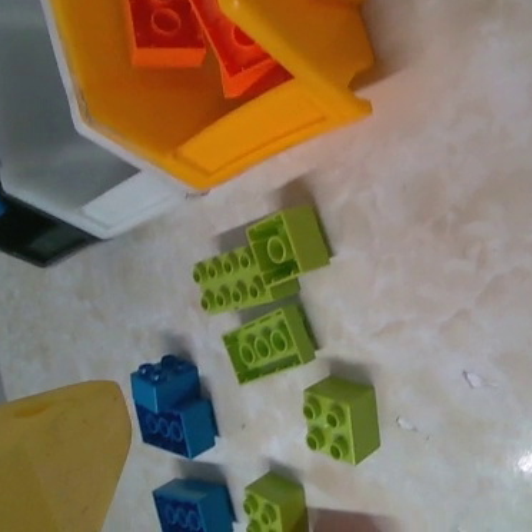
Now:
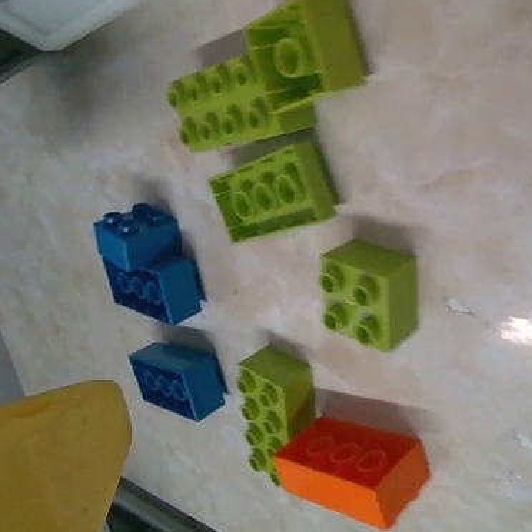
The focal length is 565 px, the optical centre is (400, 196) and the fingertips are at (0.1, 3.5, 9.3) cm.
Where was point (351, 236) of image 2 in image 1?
[327, 374]
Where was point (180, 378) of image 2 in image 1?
[196, 507]
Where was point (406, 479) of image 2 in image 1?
out of view
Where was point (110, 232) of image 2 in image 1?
[143, 380]
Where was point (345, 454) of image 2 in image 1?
out of view
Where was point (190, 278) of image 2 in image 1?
[207, 416]
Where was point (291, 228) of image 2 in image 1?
[283, 370]
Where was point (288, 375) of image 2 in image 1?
[284, 496]
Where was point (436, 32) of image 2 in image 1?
[373, 229]
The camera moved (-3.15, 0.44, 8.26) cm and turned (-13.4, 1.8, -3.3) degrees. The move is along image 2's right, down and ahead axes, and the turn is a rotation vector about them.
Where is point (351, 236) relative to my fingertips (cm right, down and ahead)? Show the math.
Match in image 1: (327, 374)
Lens distortion: small
Without the rotation = (327, 374) rotated by (13.4, -1.8, 3.3) degrees = (306, 232)
Disparity in x = 306 - 351 = -45 px
Pixels from centre = 306 - 400 = -94 px
Depth = (focal length * move right - pixels from centre * move ahead) / disparity = (565 * (-3.15) - (-94) * 8.26) / (-45) = (-1779.75 - (-776.44)) / (-45) = -1003.31 / (-45) = 22.3 cm
Right of the camera = (x - centre x) * depth / focal length = (351 - 400) * 22.3 / 565 = -1.9 cm
Down from the camera = (y - centre y) * depth / focal length = (236 - 196) * 22.3 / 565 = 1.6 cm
From the fingertips = (right, down, depth) - fingertips = (-1.9, 1.6, 22.3) - (0.1, 3.5, 9.3) = (-2.0, -1.9, 13.0) cm
Between the fingers? no
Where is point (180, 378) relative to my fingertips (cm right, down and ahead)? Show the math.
Match in image 1: (196, 507)
Lens distortion: too large to triangulate
Depth ~ 31.2 cm
Right of the camera ~ -12.3 cm
Down from the camera ~ 10.1 cm
From the fingertips = (right, down, depth) - fingertips = (-12.3, 10.1, 31.2) - (0.1, 3.5, 9.3) = (-12.4, 6.6, 21.9) cm
Between the fingers? no
